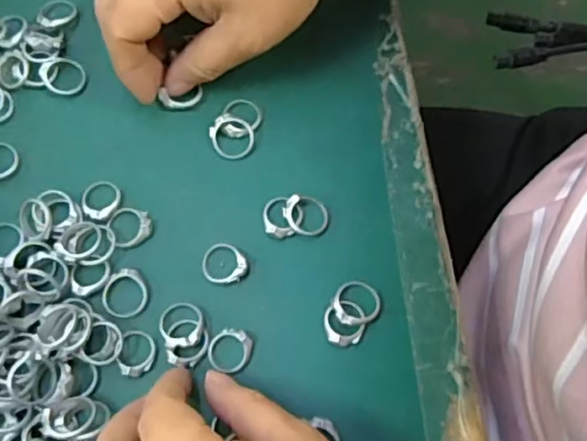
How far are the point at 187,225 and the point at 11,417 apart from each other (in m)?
0.114

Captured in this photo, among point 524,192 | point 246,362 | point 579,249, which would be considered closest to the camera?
point 246,362

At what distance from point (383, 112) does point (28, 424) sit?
0.221 meters

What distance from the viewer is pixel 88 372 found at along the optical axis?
28.6 cm

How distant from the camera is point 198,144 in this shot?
12.45 inches

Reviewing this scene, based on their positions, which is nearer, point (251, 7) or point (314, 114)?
point (251, 7)

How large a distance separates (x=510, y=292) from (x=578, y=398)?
0.331 feet

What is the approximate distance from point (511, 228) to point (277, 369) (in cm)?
17.4

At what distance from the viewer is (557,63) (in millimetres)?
1097

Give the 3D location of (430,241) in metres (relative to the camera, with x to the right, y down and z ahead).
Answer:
(0.065, 0.010, 0.300)

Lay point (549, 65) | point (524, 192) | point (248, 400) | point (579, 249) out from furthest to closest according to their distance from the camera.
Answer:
point (549, 65), point (524, 192), point (579, 249), point (248, 400)

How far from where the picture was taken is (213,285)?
0.294m

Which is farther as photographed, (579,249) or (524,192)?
(524,192)

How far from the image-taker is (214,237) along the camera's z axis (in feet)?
0.988

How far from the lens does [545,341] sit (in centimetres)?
29.7

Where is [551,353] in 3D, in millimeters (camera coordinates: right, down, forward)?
(120, 62, 292)

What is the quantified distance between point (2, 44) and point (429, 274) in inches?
9.87

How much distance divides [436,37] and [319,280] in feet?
3.075

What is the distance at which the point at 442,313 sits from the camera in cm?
29.0

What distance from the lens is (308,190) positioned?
0.308 metres

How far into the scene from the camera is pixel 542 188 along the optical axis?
1.225 ft

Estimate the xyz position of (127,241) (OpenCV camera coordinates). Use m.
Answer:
(-0.080, 0.010, 0.301)
